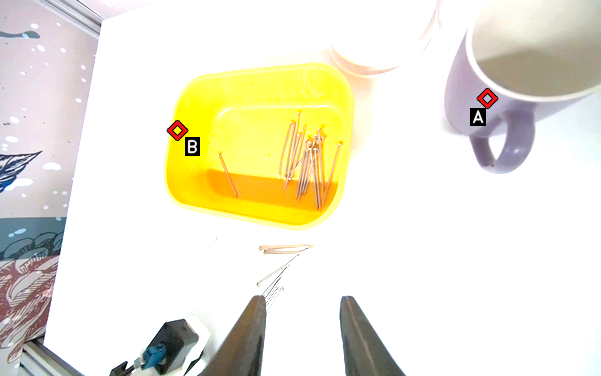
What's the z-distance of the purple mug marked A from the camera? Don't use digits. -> fourteen centimetres
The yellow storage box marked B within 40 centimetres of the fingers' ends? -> yes
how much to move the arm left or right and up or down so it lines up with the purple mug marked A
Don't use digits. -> right: twelve centimetres, up: seven centimetres
